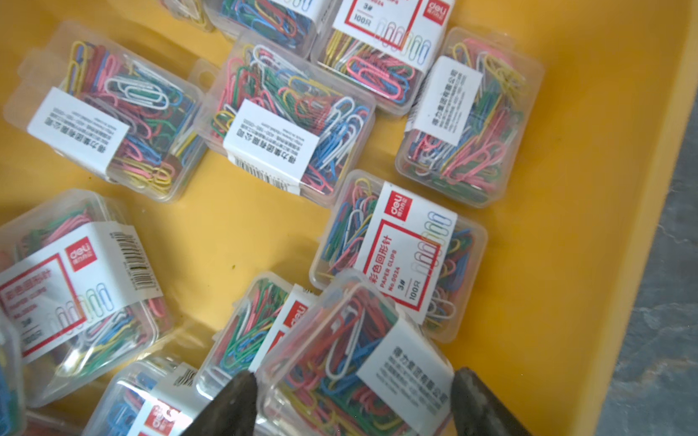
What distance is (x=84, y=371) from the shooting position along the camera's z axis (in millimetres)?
111

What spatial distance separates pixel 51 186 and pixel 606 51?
250mm

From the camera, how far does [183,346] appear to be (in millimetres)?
133

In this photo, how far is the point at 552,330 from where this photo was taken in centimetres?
8.8

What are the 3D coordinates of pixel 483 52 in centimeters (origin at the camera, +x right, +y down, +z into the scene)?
(6.3, -7.2, 13.2)

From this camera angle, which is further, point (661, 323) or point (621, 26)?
point (661, 323)

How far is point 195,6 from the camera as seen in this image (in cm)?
13.0

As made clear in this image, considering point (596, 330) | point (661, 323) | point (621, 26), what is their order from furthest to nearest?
1. point (661, 323)
2. point (621, 26)
3. point (596, 330)

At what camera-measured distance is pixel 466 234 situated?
0.405ft

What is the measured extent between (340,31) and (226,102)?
5.8 centimetres

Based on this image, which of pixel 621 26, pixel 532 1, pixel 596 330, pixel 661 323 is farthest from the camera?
pixel 661 323

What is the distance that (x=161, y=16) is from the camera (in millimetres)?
146

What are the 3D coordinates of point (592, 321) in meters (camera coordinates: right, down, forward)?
(0.069, 0.027, 0.078)

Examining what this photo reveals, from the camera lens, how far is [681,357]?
150 millimetres

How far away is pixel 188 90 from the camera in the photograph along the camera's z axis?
12.6 cm

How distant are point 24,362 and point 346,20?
0.595ft

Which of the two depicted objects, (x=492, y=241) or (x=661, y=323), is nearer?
(x=492, y=241)

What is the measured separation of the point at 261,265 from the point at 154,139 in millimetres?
68

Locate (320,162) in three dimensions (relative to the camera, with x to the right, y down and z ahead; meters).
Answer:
(-0.012, -0.022, 0.121)

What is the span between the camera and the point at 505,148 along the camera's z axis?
13.0 centimetres

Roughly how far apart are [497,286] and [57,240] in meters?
0.18

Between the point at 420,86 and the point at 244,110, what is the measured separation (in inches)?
3.16

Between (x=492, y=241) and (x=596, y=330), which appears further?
(x=492, y=241)
